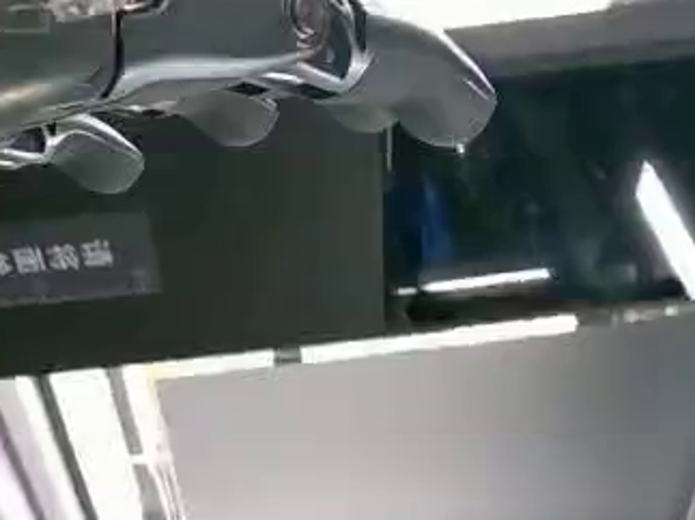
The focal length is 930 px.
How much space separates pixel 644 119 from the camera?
0.414 m

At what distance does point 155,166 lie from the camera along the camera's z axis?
404mm

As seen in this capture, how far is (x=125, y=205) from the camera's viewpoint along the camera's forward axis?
415mm

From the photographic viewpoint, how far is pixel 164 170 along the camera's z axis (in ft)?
1.331

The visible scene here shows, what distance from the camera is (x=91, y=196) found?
0.409 m
